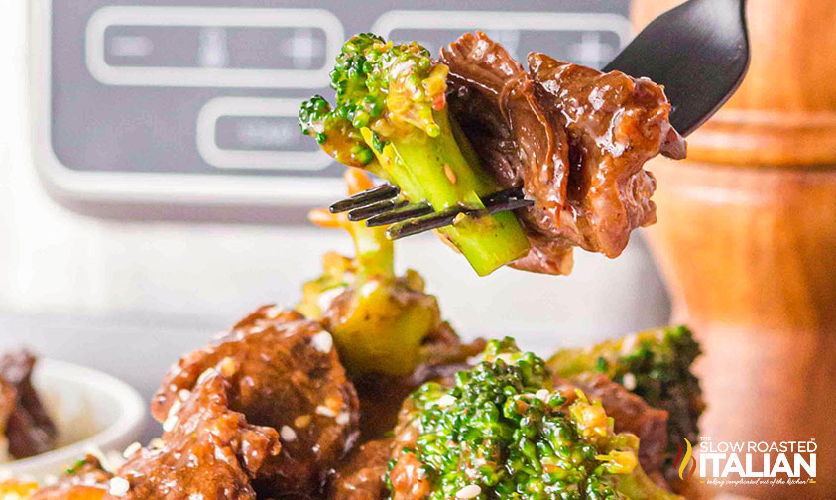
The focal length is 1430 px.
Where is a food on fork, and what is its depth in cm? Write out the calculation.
Pixel: (499, 145)
Endpoints: (314, 97), (654, 184)
Span in pixels = sqrt((654 - 314)^2 + (184 - 97)^2) = 351 px
Physical span: about 7.0 cm
Distance = focal length * physical span / span in pixels = 1430 * 7.0 / 351 = 28.5 cm
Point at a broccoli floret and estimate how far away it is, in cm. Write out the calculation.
Pixel: (411, 142)
Endpoints: (339, 55), (512, 259)
Span in pixels = sqrt((512 - 339)^2 + (259 - 55)^2) = 267 px
Physical span: about 5.3 cm
Distance = focal length * physical span / span in pixels = 1430 * 5.3 / 267 = 28.4 cm
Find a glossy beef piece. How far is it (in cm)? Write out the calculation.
Pixel: (561, 145)
Endpoints: (458, 40), (643, 224)
Span in pixels = sqrt((643 - 458)^2 + (224 - 40)^2) = 261 px
Physical span: about 5.2 cm
Distance = focal length * physical span / span in pixels = 1430 * 5.2 / 261 = 28.5 cm
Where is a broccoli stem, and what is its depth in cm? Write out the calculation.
Pixel: (451, 189)
Endpoints: (366, 128), (513, 259)
Span in pixels = sqrt((513 - 366)^2 + (259 - 128)^2) = 197 px
Physical span: about 4.0 cm
Distance = focal length * physical span / span in pixels = 1430 * 4.0 / 197 = 29.0 cm
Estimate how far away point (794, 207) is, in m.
0.43
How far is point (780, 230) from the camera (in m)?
0.43
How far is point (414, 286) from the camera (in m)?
0.35
